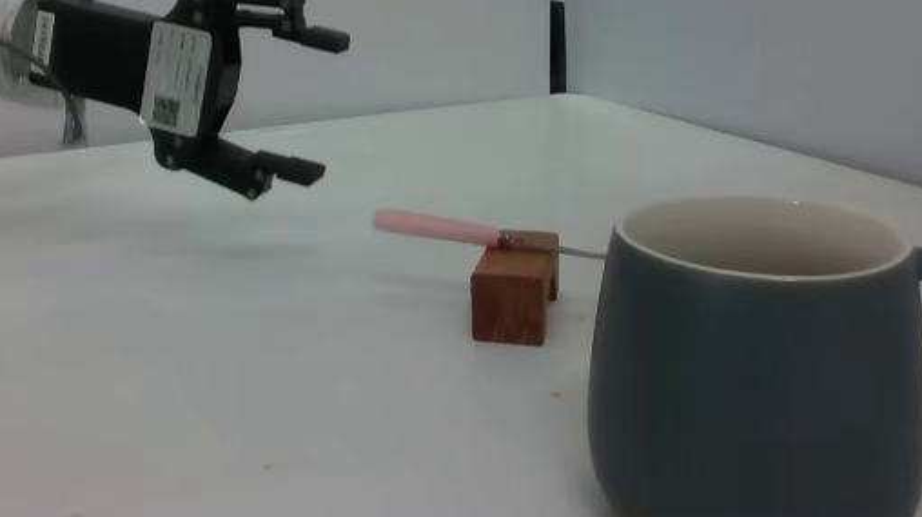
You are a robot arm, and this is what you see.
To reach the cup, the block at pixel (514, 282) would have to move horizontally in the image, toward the right.
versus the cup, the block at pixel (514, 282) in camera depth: farther
